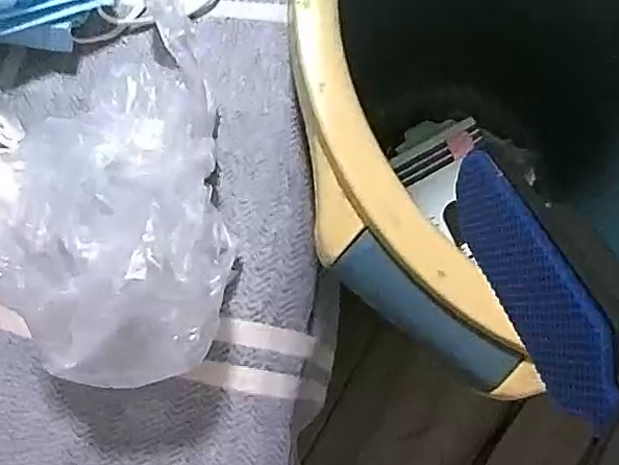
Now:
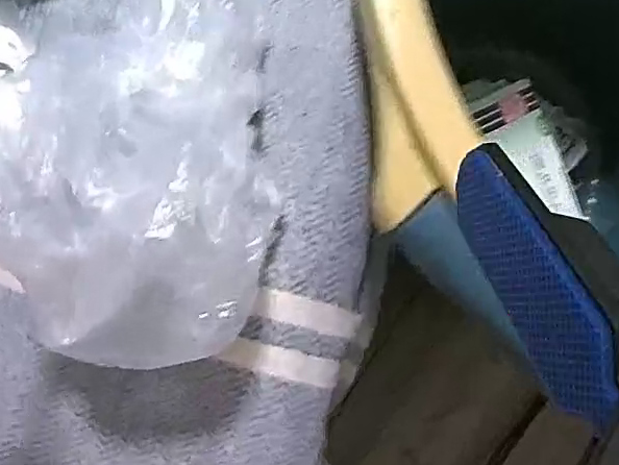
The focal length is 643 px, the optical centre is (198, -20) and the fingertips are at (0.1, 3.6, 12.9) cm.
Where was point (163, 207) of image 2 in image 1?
[137, 254]
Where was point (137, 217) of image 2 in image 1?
[117, 263]
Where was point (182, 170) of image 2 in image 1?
[151, 225]
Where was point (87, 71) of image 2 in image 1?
[69, 149]
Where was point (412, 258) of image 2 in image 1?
[352, 288]
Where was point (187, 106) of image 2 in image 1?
[152, 173]
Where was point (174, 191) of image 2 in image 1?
[146, 241]
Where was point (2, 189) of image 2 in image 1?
[7, 248]
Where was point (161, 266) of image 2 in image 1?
[139, 302]
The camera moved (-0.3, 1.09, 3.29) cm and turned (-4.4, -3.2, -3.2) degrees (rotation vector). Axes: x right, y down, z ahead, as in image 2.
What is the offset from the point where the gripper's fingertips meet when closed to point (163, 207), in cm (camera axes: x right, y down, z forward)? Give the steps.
In image 1: (137, 254)
Lens distortion: too large to triangulate
Depth by eye ≈ 12.7 cm
Right of the camera ≈ -0.7 cm
Down from the camera ≈ 4.7 cm
From the fingertips = (right, down, depth) − fingertips = (-0.7, 4.7, 12.7) − (0.1, 3.6, 12.9) = (-0.8, 1.1, -0.2) cm
If I closed now, would that point be between the fingertips? yes
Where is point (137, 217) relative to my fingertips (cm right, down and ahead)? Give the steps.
In image 1: (117, 263)
Lens distortion: too large to triangulate
Depth by eye ≈ 12.5 cm
Right of the camera ≈ -1.3 cm
Down from the camera ≈ 4.8 cm
From the fingertips = (right, down, depth) − fingertips = (-1.3, 4.8, 12.5) − (0.1, 3.6, 12.9) = (-1.4, 1.2, -0.4) cm
If I closed now, would that point be between the fingertips? maybe
